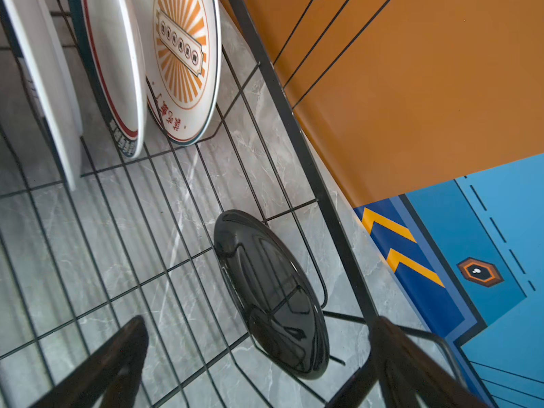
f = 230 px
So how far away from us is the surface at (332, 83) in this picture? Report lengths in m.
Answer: 0.332 metres
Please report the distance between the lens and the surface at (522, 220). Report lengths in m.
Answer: 0.269 metres
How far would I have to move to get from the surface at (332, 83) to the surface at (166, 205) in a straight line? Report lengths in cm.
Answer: 27.8 centimetres
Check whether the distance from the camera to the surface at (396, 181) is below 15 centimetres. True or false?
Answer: False
